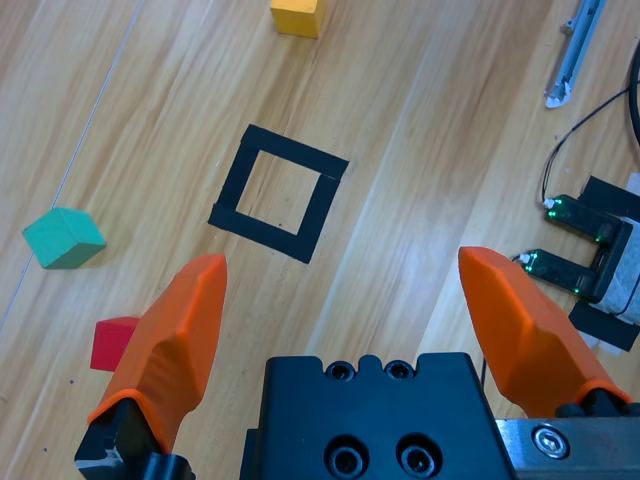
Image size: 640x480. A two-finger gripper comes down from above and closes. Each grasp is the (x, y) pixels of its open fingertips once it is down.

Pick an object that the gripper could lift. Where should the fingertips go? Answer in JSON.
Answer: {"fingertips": [[66, 205], [80, 275]]}

